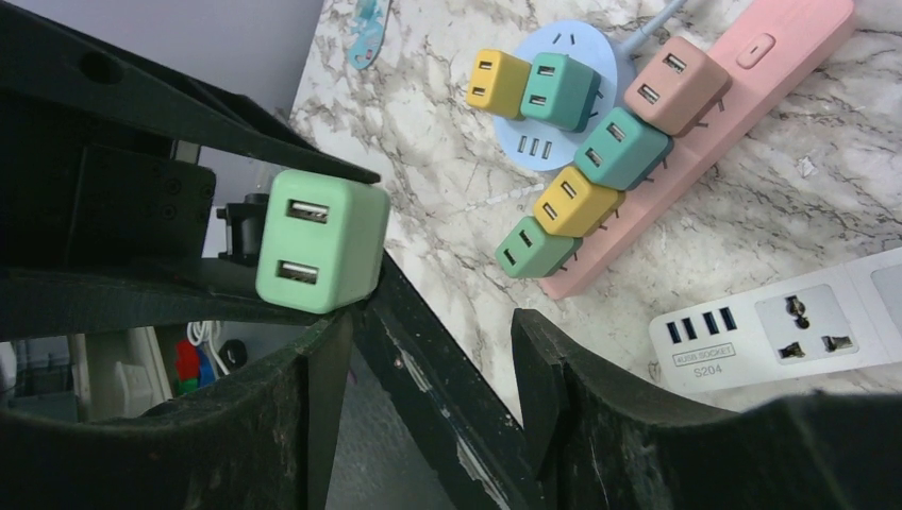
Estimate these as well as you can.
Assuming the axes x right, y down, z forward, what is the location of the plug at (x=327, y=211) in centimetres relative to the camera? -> (-3.6, -1.3, 13.2)
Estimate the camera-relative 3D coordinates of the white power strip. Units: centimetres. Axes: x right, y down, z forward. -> (17.7, 3.3, 22.5)
